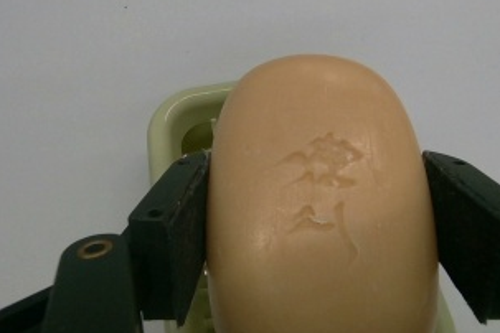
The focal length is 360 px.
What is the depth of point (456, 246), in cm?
8.0
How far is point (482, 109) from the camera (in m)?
0.180
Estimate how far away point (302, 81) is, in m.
0.091
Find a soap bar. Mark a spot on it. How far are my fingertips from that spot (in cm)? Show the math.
Where the fingertips would meet: pixel (311, 180), depth ≈ 11.4 cm
Soap bar: pixel (322, 259), depth ≈ 7.3 cm
Forward = object depth - fingertip depth = 7.3 - 11.4 = -4.1 cm
Right of the fingertips ≈ -0.1 cm
Down from the fingertips ≈ 1.4 cm
Total distance = sqrt(forward^2 + right^2 + down^2) = sqrt((-4.1)^2 + (-0.1)^2 + 1.4^2) = 4.3 cm
